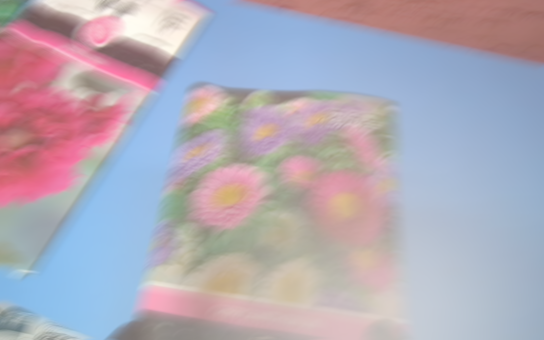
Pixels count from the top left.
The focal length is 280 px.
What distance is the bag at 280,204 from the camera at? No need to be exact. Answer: I'd say 14 centimetres.
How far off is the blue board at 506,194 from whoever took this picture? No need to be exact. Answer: Roughly 14 centimetres.
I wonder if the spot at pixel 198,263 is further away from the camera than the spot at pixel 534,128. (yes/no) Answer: no
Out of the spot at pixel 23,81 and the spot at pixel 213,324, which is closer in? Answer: That's the spot at pixel 213,324.
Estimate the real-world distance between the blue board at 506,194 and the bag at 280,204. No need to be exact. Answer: Just about 11 centimetres.
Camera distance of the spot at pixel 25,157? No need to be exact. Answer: The spot at pixel 25,157 sits about 14 centimetres away.
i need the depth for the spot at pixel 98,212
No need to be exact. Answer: I'd estimate 13 centimetres.
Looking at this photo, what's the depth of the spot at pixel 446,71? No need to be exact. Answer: Close to 17 centimetres.
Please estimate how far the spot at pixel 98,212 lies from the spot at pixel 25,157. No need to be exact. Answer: That's roughly 5 centimetres.
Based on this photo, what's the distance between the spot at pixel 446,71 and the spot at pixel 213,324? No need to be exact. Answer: 18 centimetres or so.
